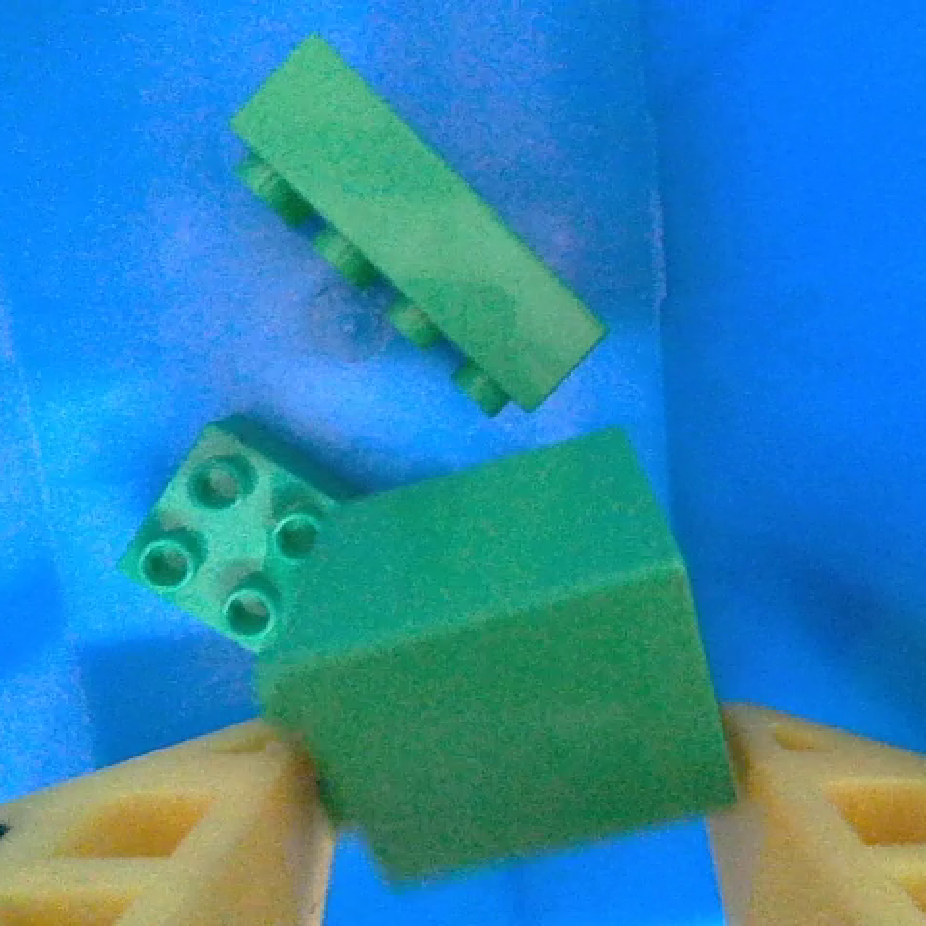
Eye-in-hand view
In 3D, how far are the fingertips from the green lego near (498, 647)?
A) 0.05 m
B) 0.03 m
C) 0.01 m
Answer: B)
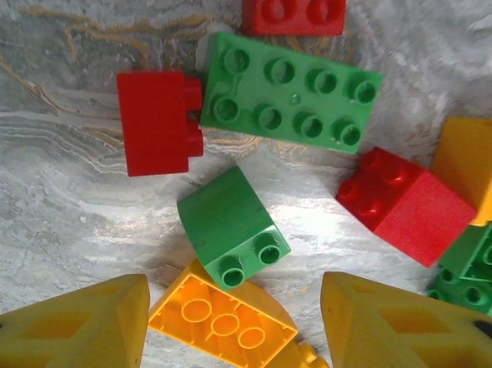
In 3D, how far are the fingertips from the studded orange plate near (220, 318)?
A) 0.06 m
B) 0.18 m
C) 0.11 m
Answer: A)
